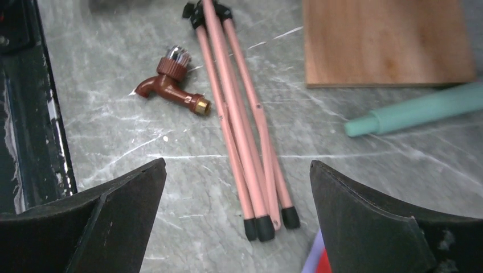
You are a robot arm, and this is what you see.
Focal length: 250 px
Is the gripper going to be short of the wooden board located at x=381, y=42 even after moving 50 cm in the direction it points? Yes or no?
No
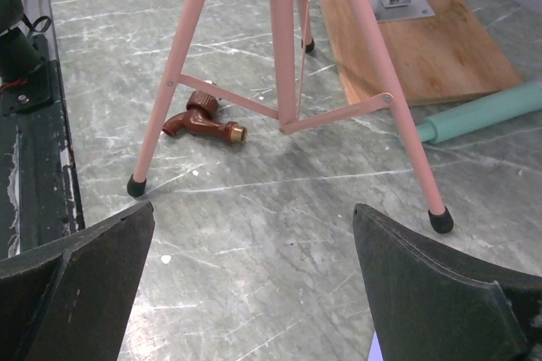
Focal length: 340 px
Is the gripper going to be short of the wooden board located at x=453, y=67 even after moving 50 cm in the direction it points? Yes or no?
No
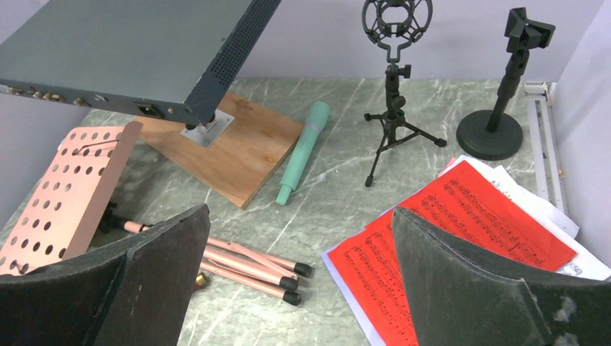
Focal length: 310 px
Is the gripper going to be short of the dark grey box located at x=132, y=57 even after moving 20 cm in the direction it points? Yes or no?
Yes
